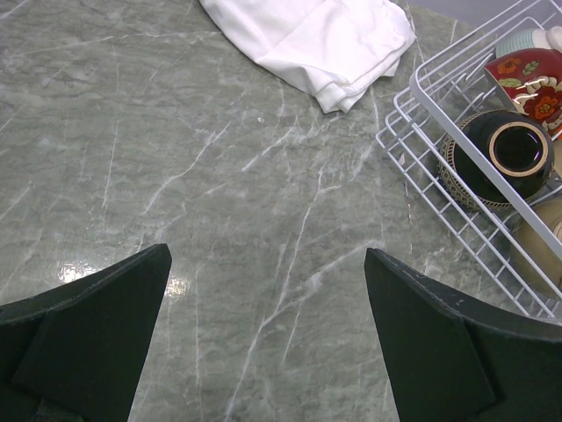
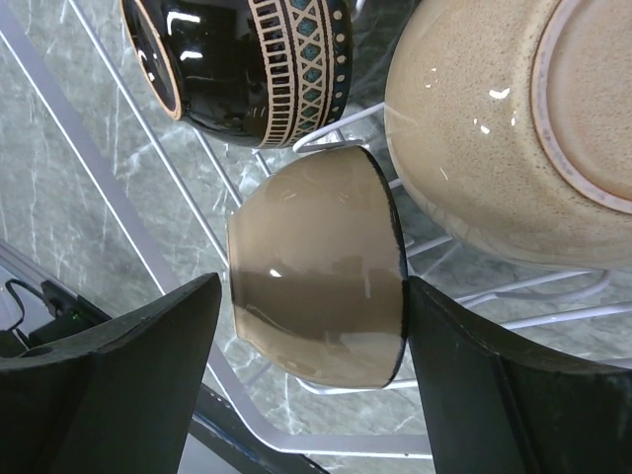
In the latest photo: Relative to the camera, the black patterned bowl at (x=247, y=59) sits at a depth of 0.135 m.
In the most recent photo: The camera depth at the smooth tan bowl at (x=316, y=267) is 0.128 m.
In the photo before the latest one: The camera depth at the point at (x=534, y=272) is 0.363 m.
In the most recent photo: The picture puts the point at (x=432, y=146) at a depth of 0.114 m.
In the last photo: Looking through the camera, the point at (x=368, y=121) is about 0.228 m away.
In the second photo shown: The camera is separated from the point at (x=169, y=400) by 0.104 m.
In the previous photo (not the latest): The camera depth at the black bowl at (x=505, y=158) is 0.327 m.
